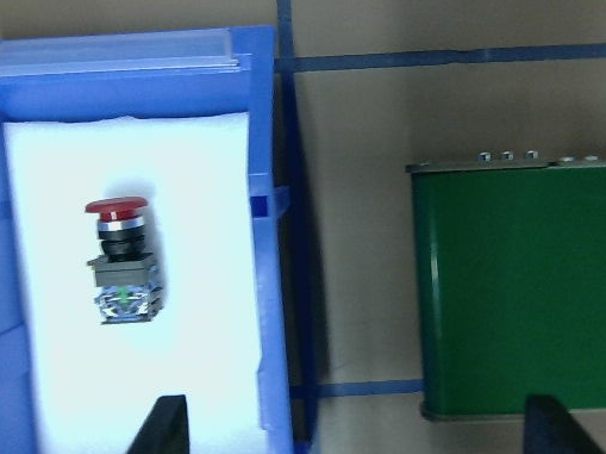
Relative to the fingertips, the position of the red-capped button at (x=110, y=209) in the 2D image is higher.
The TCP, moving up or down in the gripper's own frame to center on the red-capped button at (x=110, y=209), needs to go 3.7cm up.
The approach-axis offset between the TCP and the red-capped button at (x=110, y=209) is 18.1cm.
